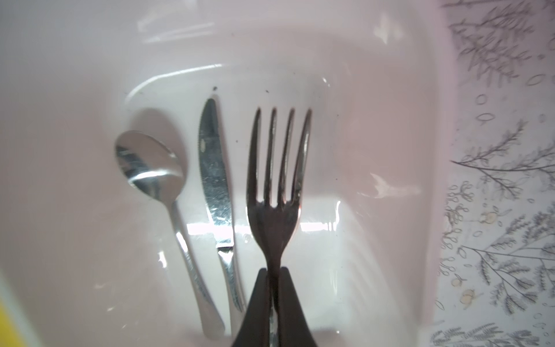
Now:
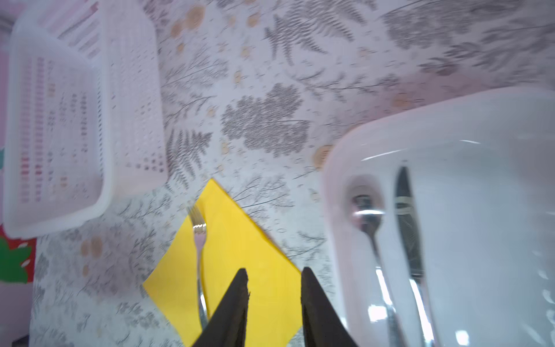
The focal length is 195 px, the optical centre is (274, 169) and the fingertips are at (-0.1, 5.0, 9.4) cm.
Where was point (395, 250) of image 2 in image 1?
[201, 220]
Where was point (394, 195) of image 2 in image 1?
[198, 140]
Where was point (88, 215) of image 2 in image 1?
out of view
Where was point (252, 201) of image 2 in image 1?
out of view
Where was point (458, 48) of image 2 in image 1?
out of view
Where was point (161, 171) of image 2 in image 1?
out of view
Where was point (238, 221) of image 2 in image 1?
out of view
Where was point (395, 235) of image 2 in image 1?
[201, 198]
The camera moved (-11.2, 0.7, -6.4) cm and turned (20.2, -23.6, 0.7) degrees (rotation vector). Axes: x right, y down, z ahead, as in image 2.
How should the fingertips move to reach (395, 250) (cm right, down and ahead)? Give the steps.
Same point in image 1: (201, 220)
Lens distortion: small
With the camera's turn undone = (201, 220) rotated by (-20.2, 23.6, -0.7) degrees = (282, 299)
Disparity in x = 282 - 395 = -113 px
Pixels from centre = 282 - 274 = 8 px
Depth = (focal length * move right - pixels from centre * move ahead) / disparity = (195 * (-11.2) - 8 * (-6.4)) / (-113) = (-2184 - (-51.2)) / (-113) = -2132.8 / (-113) = 18.9 cm
Right of the camera: about 11.7 cm
Down from the camera: about 7.3 cm
Offset = (right, down, depth) - fingertips = (11.7, 7.3, 18.9) - (-0.1, 5.0, 9.4) = (11.8, 2.3, 9.5) cm
Is that point where the fingertips would close? no
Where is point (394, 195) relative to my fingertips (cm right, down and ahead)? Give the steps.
Same point in image 1: (198, 140)
Lens distortion: small
With the camera's turn undone = (198, 140) rotated by (-20.2, 23.6, -0.7) degrees = (282, 211)
Disparity in x = 282 - 394 = -112 px
Pixels from centre = 282 - 274 = 8 px
Depth = (focal length * move right - pixels from centre * move ahead) / disparity = (195 * (-11.2) - 8 * (-6.4)) / (-112) = (-2184 - (-51.2)) / (-112) = -2132.8 / (-112) = 19.0 cm
Right of the camera = (x - centre x) * depth / focal length = (394 - 274) * 19.0 / 195 = 11.7 cm
Down from the camera = (y - centre y) * depth / focal length = (195 - 169) * 19.0 / 195 = 2.5 cm
Offset = (right, down, depth) - fingertips = (11.7, 2.5, 19.0) - (-0.1, 5.0, 9.4) = (11.8, -2.5, 9.6) cm
Is that point where the fingertips would close? no
